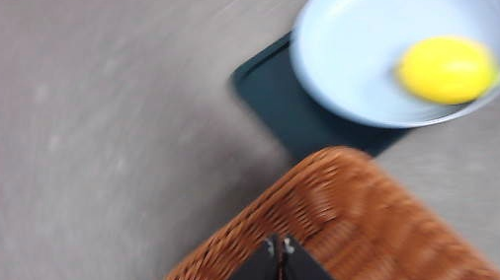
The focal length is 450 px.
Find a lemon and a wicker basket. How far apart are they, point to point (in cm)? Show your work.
Lemon: at (447, 69), depth ~ 37.4 cm
Wicker basket: at (389, 251), depth ~ 35.8 cm
Offset across the image ~ 15.7 cm
Depth offset = 37.4 - 35.8 = 1.6 cm
Total distance = sqrt(offset across the image**2 + depth offset**2) = sqrt(15.7**2 + 1.6**2) = 15.8 cm
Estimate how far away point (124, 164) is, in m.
0.45
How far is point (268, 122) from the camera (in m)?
0.44
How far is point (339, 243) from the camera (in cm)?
37.4
